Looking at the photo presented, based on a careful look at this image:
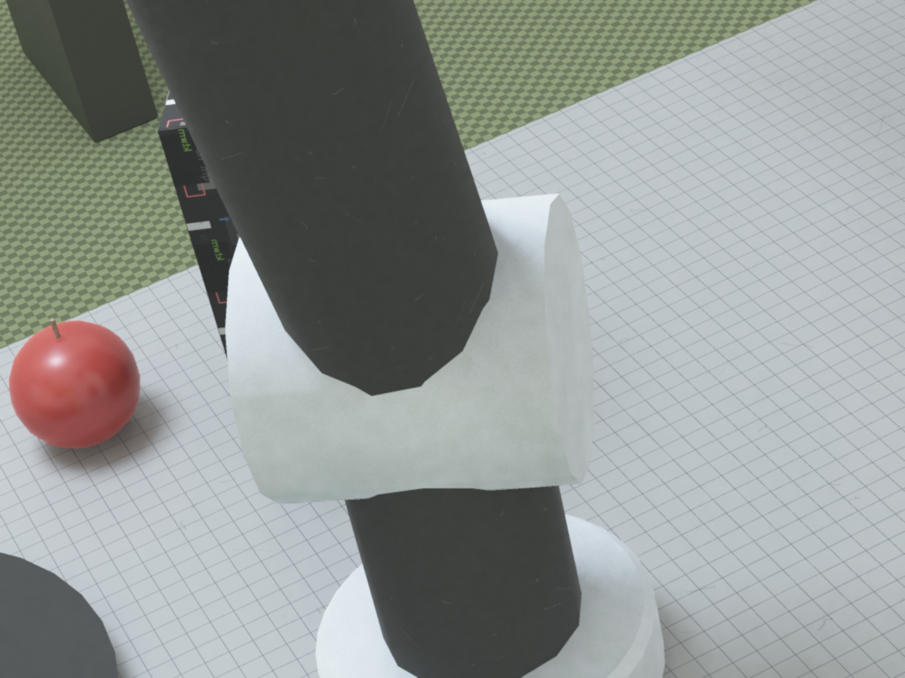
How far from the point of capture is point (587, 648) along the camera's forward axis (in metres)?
0.923

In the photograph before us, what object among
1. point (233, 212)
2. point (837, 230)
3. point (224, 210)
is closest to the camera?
point (233, 212)

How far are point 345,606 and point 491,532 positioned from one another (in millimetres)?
114

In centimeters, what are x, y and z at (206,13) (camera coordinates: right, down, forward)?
(-6.7, -8.9, 66.5)

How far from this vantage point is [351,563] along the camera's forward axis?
1.041 m

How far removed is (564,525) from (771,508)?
135 mm

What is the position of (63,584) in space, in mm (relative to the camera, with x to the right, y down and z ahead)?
(-166, 105, 1039)

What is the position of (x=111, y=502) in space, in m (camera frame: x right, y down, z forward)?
(-0.155, 0.075, 1.105)

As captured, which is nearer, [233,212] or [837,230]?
[233,212]

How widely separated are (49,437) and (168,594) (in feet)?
0.380

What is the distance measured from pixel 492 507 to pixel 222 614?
0.203 m

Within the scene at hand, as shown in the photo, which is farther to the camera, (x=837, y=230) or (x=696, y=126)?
(x=696, y=126)

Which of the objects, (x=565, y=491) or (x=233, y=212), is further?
(x=565, y=491)

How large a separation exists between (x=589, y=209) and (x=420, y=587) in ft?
1.233

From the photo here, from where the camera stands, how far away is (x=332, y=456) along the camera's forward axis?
0.839 meters

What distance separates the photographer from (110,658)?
3.266 feet

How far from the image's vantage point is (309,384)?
827 mm

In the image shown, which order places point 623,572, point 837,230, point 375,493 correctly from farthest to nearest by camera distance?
1. point 837,230
2. point 623,572
3. point 375,493

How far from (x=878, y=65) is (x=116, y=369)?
442mm

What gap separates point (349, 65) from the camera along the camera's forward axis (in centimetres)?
69.4

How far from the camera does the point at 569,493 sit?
1.051 metres

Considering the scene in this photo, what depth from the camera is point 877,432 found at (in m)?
1.046

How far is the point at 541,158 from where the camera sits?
1.269 metres
